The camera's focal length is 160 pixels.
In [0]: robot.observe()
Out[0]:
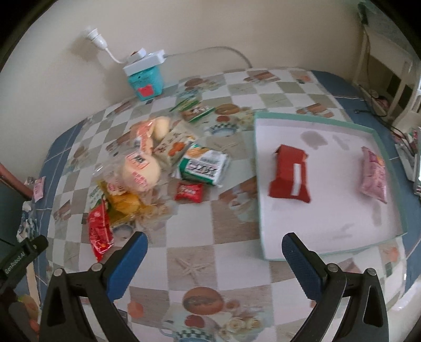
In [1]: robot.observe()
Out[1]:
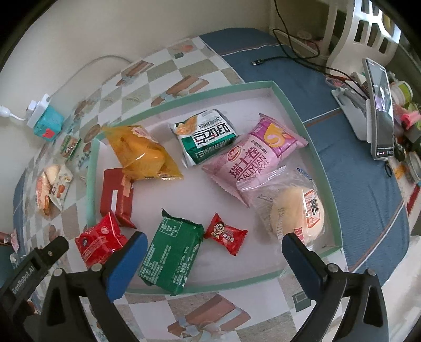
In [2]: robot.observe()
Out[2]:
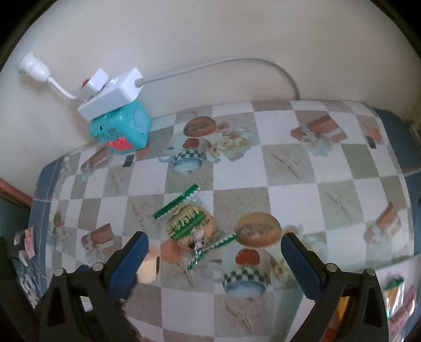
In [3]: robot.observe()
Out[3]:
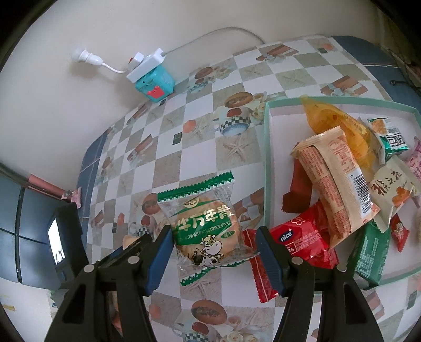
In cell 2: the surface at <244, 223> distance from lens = 18 cm
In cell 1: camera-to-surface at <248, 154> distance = 15 cm
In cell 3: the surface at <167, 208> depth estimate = 12 cm
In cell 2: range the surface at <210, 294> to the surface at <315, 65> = 36 cm
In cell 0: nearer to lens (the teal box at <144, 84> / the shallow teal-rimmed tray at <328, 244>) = the shallow teal-rimmed tray
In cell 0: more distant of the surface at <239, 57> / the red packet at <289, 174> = the surface at <239, 57>
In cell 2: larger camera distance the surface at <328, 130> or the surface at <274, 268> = the surface at <328, 130>
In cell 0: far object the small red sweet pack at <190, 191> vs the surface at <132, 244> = the small red sweet pack at <190, 191>
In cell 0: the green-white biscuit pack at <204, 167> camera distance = 22 cm
